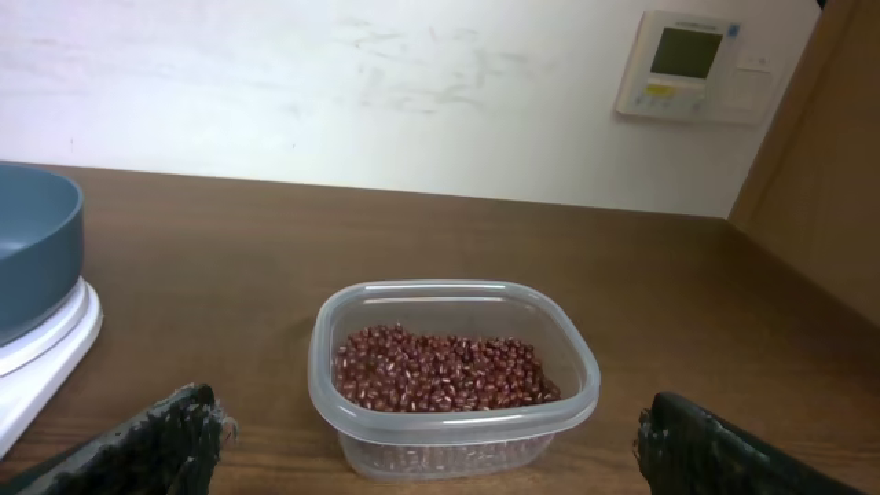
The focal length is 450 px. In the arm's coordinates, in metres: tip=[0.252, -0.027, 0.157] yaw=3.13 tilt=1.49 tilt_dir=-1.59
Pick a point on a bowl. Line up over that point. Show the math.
Bowl: at (41, 197)
Going straight down, the gripper lands: below the image
Gap right in the image ≈ -0.278 m
Gap up in the image ≈ 0.226 m
Image right, in the arm's axes = (cos(yaw), sin(yaw)) = (cos(3.13), sin(3.13)) = (-1.000, 0.012)
Image up, in the arm's axes = (-sin(yaw), cos(yaw)) = (-0.012, -1.000)
Move = gap right * image right + gap up * image up = -0.278 * (-1.000, 0.012) + 0.226 * (-0.012, -1.000) = (0.275, -0.229) m
Target = tip + move = (0.252, -0.027) + (0.275, -0.229) = (0.527, -0.256) m
Length of the move = sqrt(0.275^2 + (-0.229)^2) = 0.358 m
Lined up before the move (within 0.02 m)? 0.358 >= 0.02, so no
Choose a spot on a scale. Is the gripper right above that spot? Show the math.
Scale: at (41, 356)
Going straight down, the gripper lands: below the image
Gap right in the image ≈ -0.229 m
Gap up in the image ≈ 0.136 m
Image right, in the arm's axes = (cos(yaw), sin(yaw)) = (cos(3.13), sin(3.13)) = (-1.000, 0.012)
Image up, in the arm's axes = (-sin(yaw), cos(yaw)) = (-0.012, -1.000)
Move = gap right * image right + gap up * image up = -0.229 * (-1.000, 0.012) + 0.136 * (-0.012, -1.000) = (0.227, -0.139) m
Target = tip + move = (0.252, -0.027) + (0.227, -0.139) = (0.479, -0.166) m
Length of the move = sqrt(0.227^2 + (-0.139)^2) = 0.266 m
Lined up (within 0.02 m)? 0.266 >= 0.02, so no
